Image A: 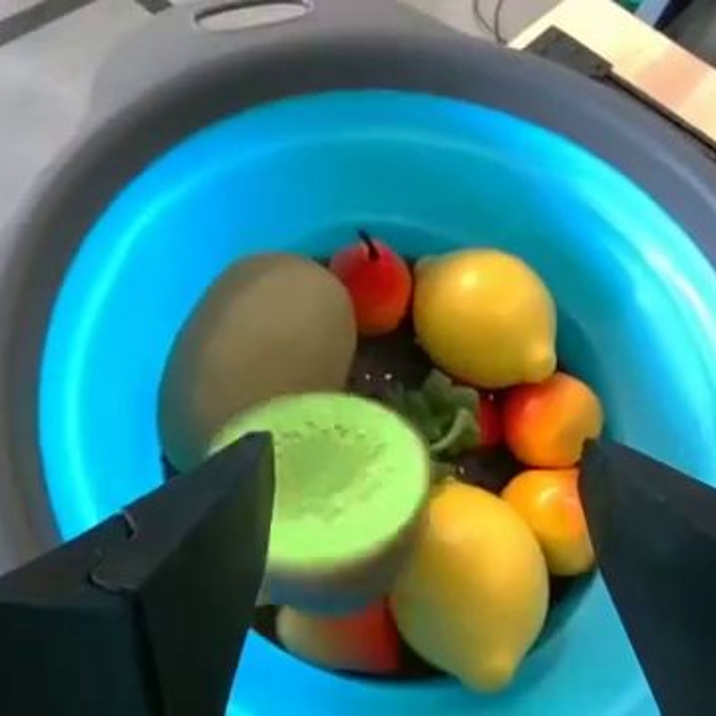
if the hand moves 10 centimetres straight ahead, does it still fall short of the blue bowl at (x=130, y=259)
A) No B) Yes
A
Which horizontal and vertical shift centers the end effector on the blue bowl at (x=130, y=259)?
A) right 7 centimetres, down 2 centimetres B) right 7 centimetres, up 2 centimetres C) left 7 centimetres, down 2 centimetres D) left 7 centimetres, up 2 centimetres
D
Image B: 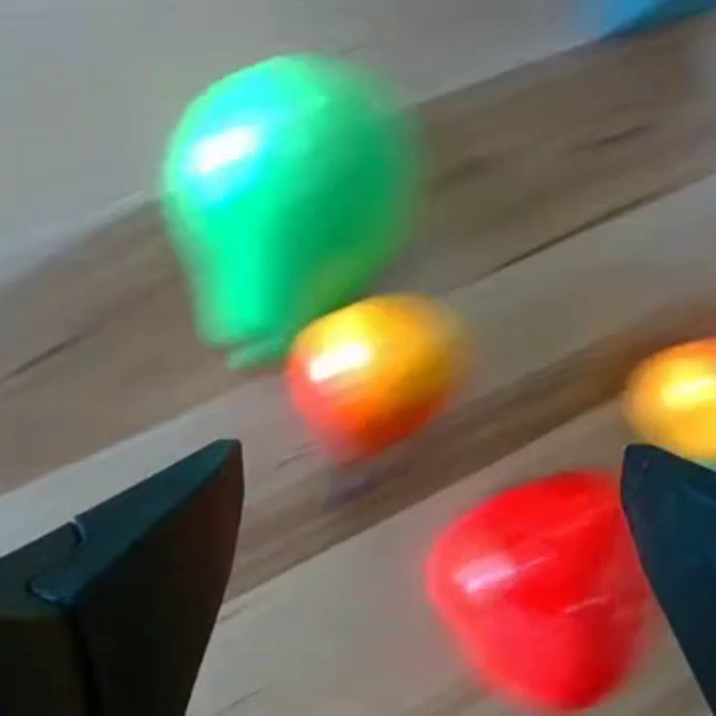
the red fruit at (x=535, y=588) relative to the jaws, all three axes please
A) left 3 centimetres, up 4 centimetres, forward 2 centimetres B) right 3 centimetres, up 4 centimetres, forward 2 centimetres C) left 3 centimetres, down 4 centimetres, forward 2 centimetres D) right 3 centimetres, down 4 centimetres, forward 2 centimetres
D
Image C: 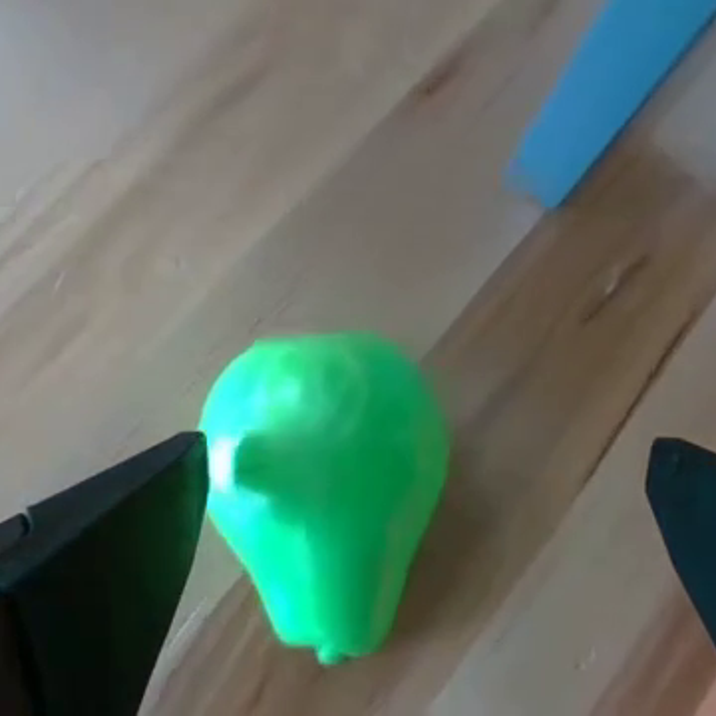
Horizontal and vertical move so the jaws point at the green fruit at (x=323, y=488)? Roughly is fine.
left 2 centimetres, down 0 centimetres
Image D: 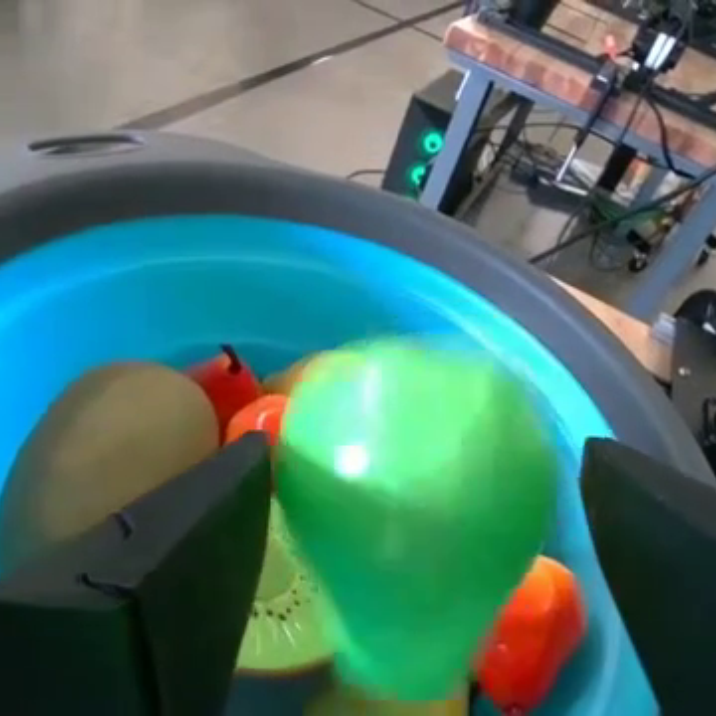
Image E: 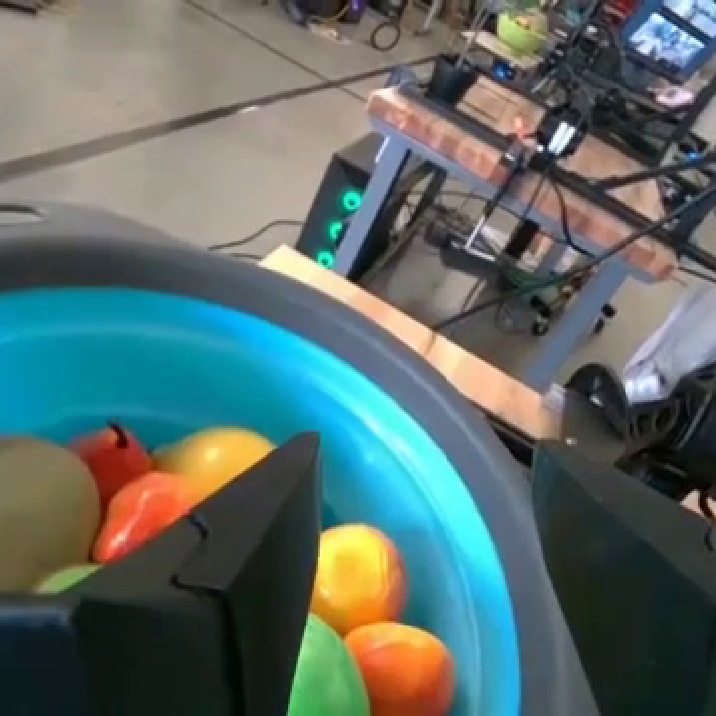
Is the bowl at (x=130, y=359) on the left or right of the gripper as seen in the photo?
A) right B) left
B
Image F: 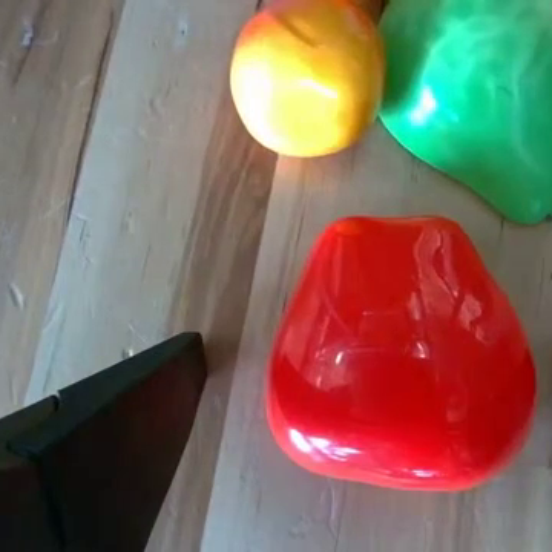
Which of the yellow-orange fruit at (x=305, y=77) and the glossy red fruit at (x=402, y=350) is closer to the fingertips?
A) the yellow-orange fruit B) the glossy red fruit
B
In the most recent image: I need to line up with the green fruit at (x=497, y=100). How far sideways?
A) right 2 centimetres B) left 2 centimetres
A
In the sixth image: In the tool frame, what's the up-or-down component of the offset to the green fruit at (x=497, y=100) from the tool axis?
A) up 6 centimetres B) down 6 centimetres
A
